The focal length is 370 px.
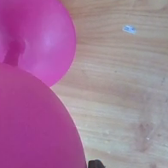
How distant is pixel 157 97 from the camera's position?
0.869 ft

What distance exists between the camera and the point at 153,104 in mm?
267

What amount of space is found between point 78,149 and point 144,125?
160mm

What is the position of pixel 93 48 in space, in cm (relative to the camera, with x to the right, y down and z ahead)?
(0.6, -2.3, 25.1)

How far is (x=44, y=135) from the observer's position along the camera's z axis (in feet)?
0.345

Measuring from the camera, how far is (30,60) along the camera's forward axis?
9.06 inches

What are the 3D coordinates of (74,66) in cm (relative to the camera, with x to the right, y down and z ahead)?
(-0.7, -1.2, 25.5)

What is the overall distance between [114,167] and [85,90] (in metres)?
0.068

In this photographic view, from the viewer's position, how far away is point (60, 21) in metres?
0.229

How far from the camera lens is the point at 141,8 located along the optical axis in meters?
0.243

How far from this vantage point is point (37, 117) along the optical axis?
0.359 feet

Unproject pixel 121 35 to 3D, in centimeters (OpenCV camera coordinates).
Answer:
(2.5, -3.2, 24.9)

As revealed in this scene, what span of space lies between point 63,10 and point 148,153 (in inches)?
4.98

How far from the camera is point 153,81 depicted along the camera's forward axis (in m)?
0.260

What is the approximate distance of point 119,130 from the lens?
10.77 inches
